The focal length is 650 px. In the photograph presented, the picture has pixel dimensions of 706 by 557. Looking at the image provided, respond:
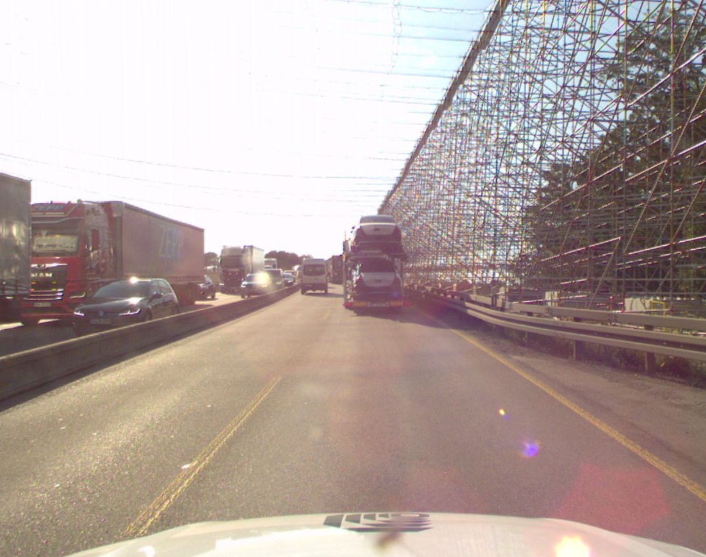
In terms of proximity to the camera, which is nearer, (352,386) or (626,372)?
(352,386)

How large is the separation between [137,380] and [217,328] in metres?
9.24

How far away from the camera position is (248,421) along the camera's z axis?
22.3 feet

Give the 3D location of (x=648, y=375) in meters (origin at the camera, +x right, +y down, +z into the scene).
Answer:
(4.30, 1.39, 9.32)

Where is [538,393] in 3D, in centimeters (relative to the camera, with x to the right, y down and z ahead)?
(235, 143, 812)

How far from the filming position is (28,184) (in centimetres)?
1654

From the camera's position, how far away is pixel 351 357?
38.6 ft

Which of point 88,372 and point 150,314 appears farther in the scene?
point 150,314

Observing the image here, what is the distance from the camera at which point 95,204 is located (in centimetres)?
2196

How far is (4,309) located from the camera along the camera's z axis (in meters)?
15.7

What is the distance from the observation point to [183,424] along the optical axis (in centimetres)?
673

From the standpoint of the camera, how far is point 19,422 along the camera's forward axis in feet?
22.6

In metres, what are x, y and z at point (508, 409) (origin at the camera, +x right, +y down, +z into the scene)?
(1.72, 1.43, 7.12)

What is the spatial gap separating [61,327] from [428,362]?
13.0 metres

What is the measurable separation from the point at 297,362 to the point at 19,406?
15.2 feet

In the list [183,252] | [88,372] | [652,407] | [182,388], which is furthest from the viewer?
[183,252]

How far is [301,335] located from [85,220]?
318 inches

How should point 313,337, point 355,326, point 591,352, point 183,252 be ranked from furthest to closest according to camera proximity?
1. point 183,252
2. point 355,326
3. point 313,337
4. point 591,352

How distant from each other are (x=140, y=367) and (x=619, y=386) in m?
7.41

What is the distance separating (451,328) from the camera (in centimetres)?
1799

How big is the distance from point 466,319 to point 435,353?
892cm

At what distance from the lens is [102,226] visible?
20.7m
